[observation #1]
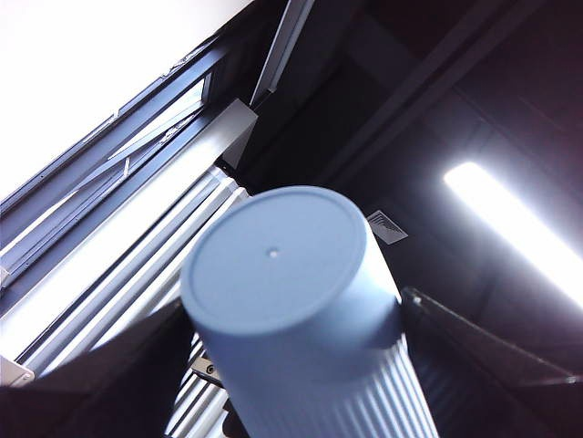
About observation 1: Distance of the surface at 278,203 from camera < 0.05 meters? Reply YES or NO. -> NO
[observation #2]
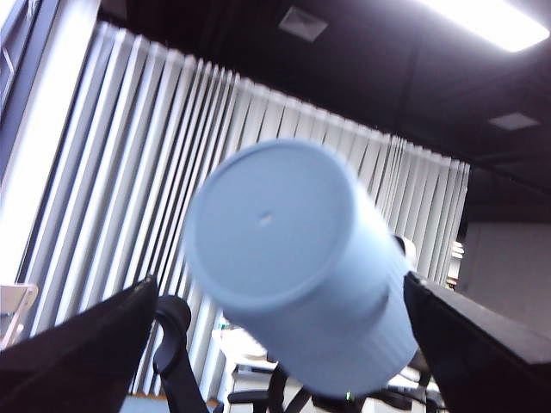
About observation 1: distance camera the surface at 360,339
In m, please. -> Somewhere near 0.105 meters.
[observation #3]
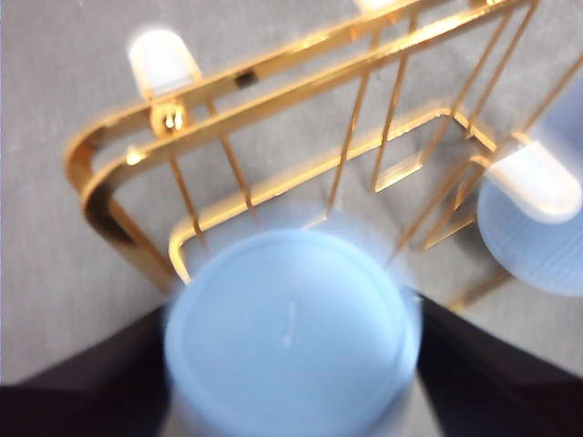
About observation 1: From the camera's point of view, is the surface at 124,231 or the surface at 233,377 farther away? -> The surface at 124,231.
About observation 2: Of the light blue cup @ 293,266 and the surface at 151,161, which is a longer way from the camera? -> My answer is the surface at 151,161.
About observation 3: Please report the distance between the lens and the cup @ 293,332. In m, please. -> Around 0.088 meters.
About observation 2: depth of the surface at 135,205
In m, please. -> Roughly 3.073 meters.
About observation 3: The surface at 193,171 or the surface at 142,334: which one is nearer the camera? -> The surface at 142,334 is closer.
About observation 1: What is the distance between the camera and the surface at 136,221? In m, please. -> Its depth is about 2.778 meters.
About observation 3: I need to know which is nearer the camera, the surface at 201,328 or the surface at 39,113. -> Looks like the surface at 201,328.
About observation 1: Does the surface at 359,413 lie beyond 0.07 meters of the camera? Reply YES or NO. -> YES
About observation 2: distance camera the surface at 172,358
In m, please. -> It's 1.422 meters away.
